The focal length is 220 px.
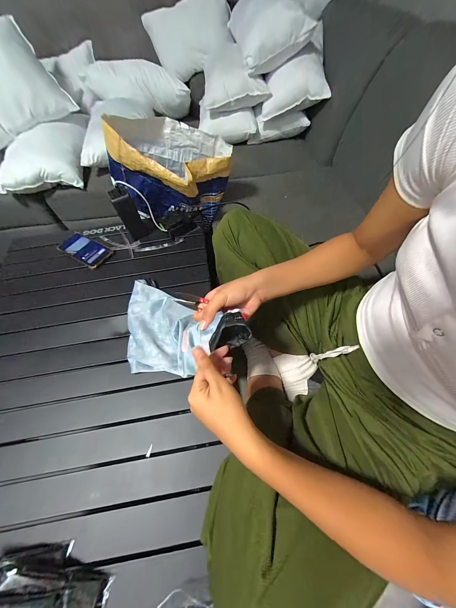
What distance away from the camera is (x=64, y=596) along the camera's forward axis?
0.271 m

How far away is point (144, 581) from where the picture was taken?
29.5 cm

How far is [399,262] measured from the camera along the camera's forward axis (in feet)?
0.853

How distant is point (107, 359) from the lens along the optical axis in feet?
1.525

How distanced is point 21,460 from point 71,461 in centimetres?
8.9

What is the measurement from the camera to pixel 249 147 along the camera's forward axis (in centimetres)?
99.7

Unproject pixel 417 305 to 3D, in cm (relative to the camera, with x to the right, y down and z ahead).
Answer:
(19.3, 0.1, 22.3)

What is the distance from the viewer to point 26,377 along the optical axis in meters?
0.450

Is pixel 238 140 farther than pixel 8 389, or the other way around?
pixel 238 140

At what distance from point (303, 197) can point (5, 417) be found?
0.994 metres

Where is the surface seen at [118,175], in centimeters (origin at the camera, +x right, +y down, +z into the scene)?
(-31.2, -36.6, 62.1)

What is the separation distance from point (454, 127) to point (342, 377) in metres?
0.336

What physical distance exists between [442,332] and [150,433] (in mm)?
438

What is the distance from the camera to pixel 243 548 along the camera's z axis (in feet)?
0.787

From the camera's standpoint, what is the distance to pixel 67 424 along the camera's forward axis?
0.403m

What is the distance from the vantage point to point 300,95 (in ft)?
2.732

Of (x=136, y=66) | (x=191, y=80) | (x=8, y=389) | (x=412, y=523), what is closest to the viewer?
(x=412, y=523)

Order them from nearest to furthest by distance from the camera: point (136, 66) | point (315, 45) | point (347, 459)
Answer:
point (347, 459) < point (315, 45) < point (136, 66)

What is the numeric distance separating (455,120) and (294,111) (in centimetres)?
95.8

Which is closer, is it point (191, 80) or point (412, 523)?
point (412, 523)

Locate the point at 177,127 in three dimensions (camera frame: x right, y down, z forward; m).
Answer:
(-0.146, -0.511, 0.631)

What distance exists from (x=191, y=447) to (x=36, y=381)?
13.69 inches

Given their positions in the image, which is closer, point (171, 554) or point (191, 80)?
point (171, 554)
